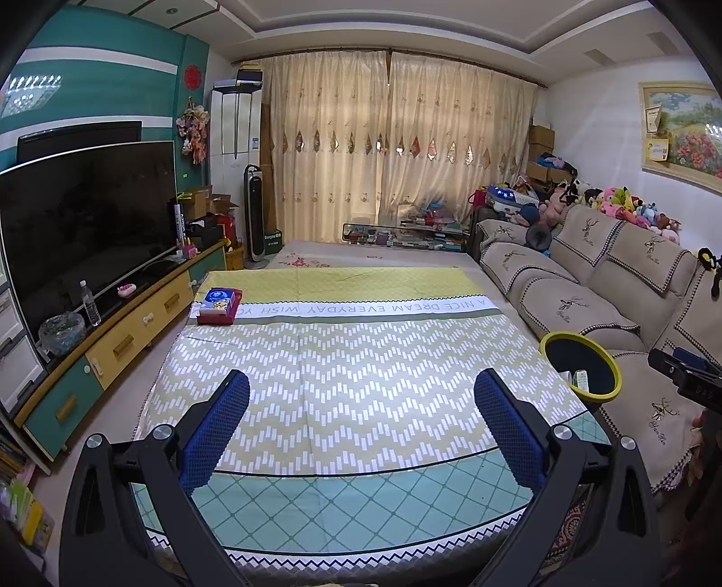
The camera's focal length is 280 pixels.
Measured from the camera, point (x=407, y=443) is 0.27 m away.
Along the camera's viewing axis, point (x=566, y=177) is 1.88 m out.
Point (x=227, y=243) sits 2.23 m from the camera.
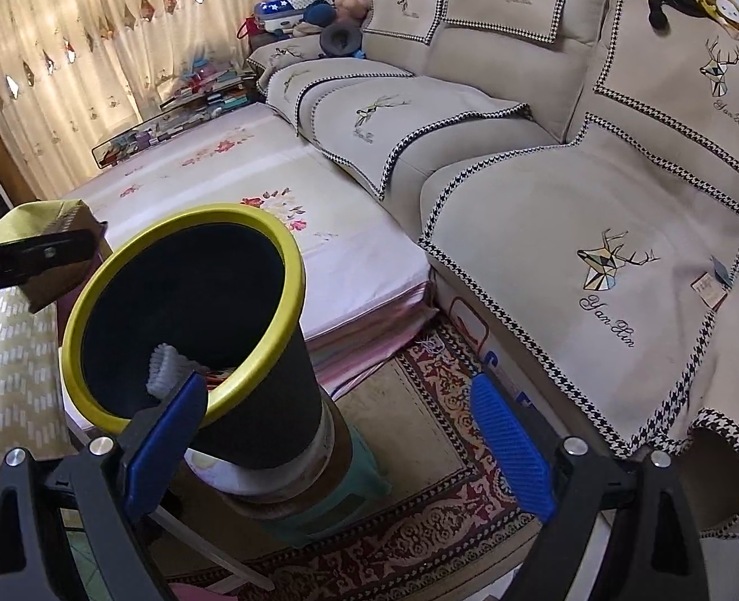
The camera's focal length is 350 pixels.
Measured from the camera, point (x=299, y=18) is 1.54 m away.
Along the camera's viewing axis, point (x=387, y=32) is 1.37 m out.
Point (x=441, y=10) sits 1.07 m from the camera.
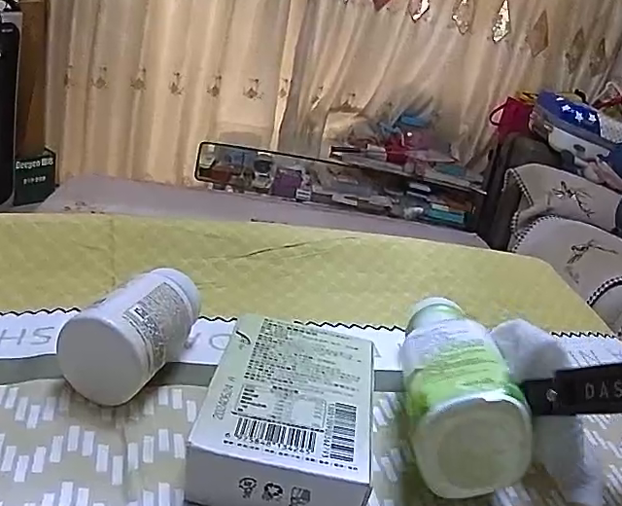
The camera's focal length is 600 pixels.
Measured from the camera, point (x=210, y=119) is 2.86 m away.
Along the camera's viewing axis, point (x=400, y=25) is 2.78 m out.
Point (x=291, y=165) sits 2.73 m from the camera.
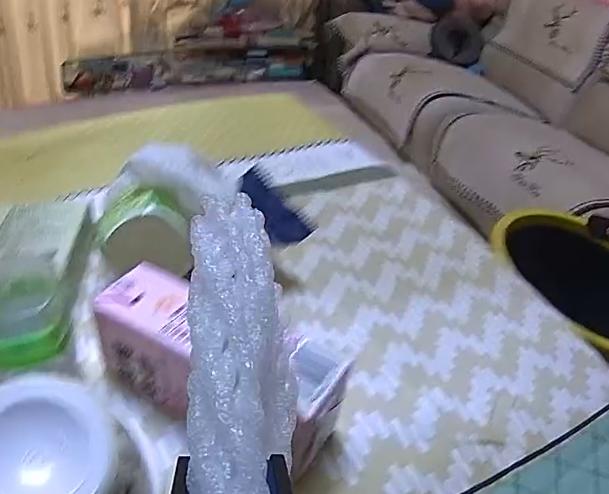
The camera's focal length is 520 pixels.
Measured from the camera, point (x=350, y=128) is 2.08 m away.
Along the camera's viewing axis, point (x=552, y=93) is 1.80 m out.
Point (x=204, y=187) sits 0.29 m from the camera.
